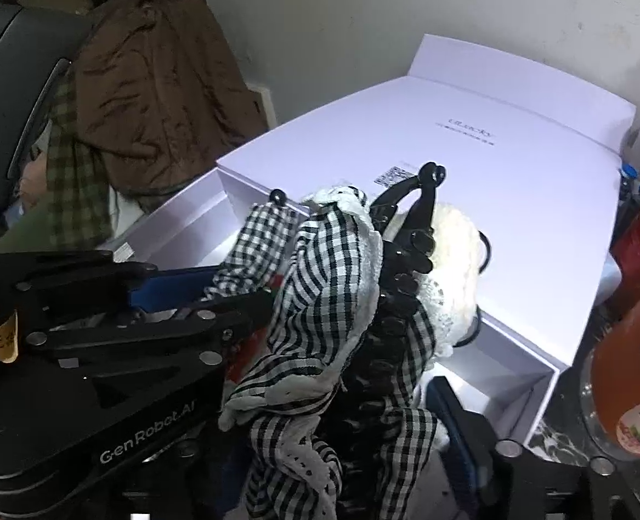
Prompt: Find the depth of the surface at (x=230, y=318). Reply in plain English.
Response: The distance between the camera and the surface at (x=230, y=318) comes out to 12.4 centimeters.

Prompt: Of the two, the surface at (x=143, y=122) and the surface at (x=335, y=231), which is closest to the camera? Reply in plain English.
Response: Looking at the surface at (x=143, y=122) and the surface at (x=335, y=231), what sits nearer the lens is the surface at (x=335, y=231).

Prompt: Can you measure the surface at (x=230, y=318) to the surface at (x=513, y=235)? Reply in plain English.
Response: The distance from the surface at (x=230, y=318) to the surface at (x=513, y=235) is 12.8 centimeters.

Prompt: Tell me whether the surface at (x=159, y=413) is closer to the camera than the surface at (x=176, y=334).
Response: Yes.

Prompt: What's farther from the viewpoint: the surface at (x=306, y=503) or the surface at (x=513, y=235)? Reply in plain English.
Response: Out of the surface at (x=306, y=503) and the surface at (x=513, y=235), the one further from the camera is the surface at (x=513, y=235).

